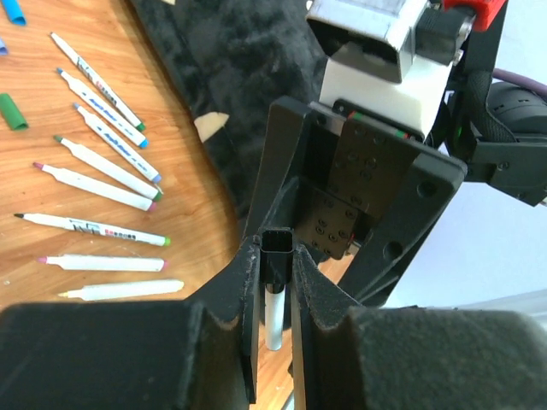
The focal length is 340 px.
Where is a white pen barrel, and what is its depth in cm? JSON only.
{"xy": [71, 262], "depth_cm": 26.9}
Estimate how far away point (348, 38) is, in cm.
13.6
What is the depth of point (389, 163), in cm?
16.0
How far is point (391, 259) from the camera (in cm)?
15.7
